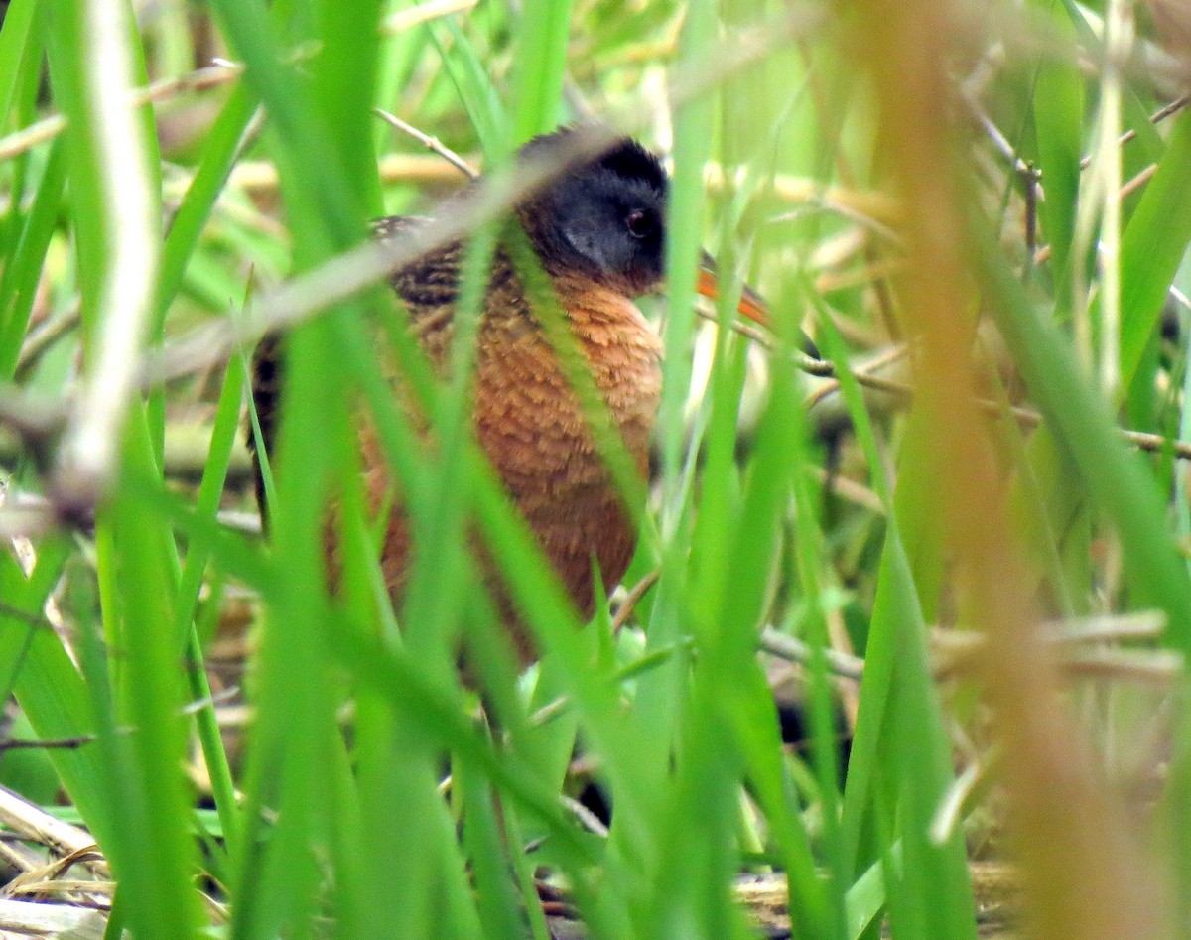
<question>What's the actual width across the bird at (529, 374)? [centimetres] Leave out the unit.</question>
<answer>8.8</answer>
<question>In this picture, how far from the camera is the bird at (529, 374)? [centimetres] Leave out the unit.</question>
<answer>45.5</answer>
